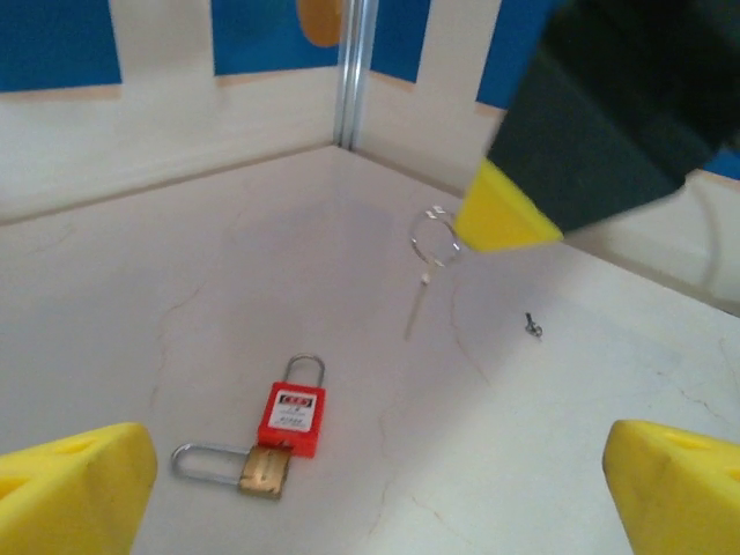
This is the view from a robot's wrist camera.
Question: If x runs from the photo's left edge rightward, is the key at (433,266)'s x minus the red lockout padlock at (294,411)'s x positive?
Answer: Yes

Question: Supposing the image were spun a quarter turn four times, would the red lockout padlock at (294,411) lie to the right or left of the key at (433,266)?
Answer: Left

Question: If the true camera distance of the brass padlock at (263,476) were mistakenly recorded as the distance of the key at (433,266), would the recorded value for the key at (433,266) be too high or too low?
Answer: Too low

